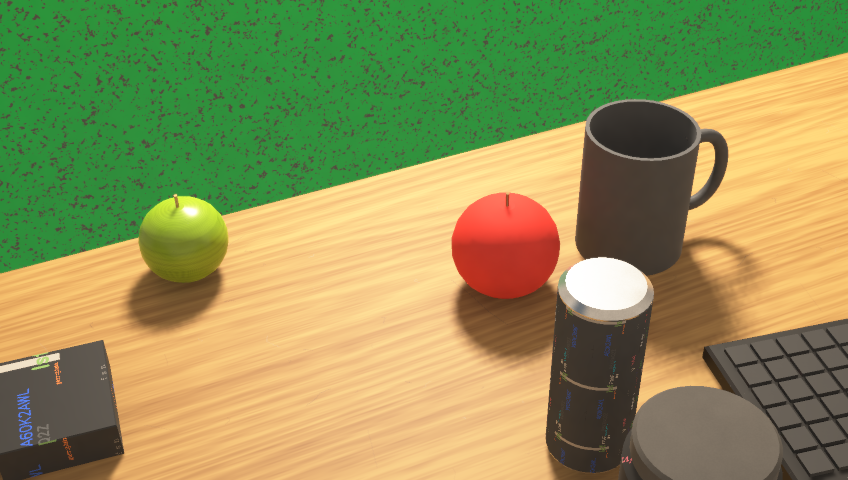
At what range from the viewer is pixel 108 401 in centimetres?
68.9

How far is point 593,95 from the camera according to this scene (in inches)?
57.09

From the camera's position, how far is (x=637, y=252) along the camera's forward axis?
0.804 m

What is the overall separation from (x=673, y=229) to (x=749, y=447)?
0.982 ft

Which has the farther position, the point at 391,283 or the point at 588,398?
the point at 391,283

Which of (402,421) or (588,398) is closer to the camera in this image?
(588,398)

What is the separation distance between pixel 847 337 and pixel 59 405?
0.519 m

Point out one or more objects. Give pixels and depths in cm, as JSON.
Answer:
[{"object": "can", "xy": [597, 362], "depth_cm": 60.9}]

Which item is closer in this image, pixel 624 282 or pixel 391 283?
pixel 624 282

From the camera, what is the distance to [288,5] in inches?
46.92

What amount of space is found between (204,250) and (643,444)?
383 mm

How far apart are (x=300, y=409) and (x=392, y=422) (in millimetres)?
62

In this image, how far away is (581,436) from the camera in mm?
649

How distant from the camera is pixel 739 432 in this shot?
0.531 meters

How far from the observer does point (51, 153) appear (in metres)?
1.176

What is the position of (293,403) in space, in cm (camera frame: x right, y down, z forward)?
(-8.6, 10.8, 72.2)

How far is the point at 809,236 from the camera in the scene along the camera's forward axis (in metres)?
0.854

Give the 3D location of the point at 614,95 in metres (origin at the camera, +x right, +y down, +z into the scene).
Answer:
(0.255, -0.193, 1.466)
